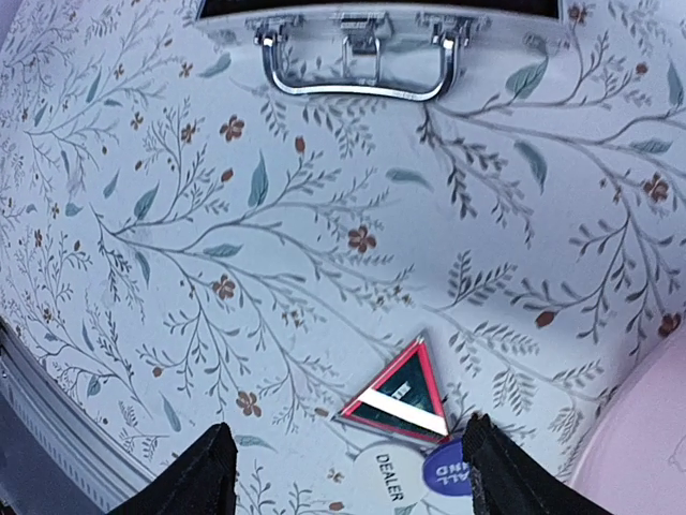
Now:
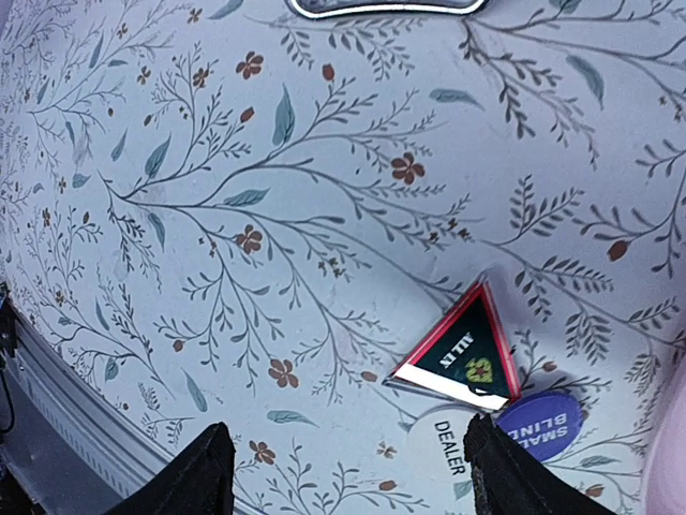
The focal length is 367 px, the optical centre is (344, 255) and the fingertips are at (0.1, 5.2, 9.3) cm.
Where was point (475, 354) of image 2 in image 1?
[412, 400]
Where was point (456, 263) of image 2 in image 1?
[398, 323]
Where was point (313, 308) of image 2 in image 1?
[276, 351]
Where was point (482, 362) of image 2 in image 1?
[418, 407]
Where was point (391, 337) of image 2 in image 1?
[341, 381]
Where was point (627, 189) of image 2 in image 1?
[559, 265]
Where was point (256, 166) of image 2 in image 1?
[233, 224]
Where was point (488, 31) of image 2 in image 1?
[444, 116]
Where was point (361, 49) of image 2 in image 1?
[330, 126]
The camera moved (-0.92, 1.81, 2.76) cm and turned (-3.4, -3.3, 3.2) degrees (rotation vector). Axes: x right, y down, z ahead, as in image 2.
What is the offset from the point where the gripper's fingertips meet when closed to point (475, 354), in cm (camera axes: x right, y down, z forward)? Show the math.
In image 1: (412, 400)
Lens distortion: too large to triangulate
Estimated depth: about 15.0 cm
Right of the camera: about 5.7 cm
Down from the camera: about 4.4 cm
From the fingertips = (right, down, depth) - fingertips = (5.7, 4.4, 15.0) - (0.1, 5.2, 9.3) = (5.6, -0.8, 5.7) cm
If I closed now, would that point be between the fingertips? no
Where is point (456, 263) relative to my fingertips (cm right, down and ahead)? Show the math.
In image 1: (398, 323)
Lens distortion: small
Corrected for the turn = (398, 323) rotated by (3.4, 3.3, -3.2) degrees = (422, 298)
Parallax in y = 298 - 263 = 35 px
Pixels from centre = 298 - 255 = 43 px
Depth = (focal length * move down - pixels from centre * move ahead) / parallax = (367 * 1.81 - 43 * 2.76) / 35 = (664.27 - 118.68) / 35 = 545.59 / 35 = 15.6 cm
Right of the camera: about 4.9 cm
Down from the camera: about 0.4 cm
From the fingertips = (right, down, depth) - fingertips = (4.9, 0.4, 15.6) - (0.1, 5.2, 9.3) = (4.8, -4.8, 6.3) cm
If I closed now, would that point be between the fingertips? no
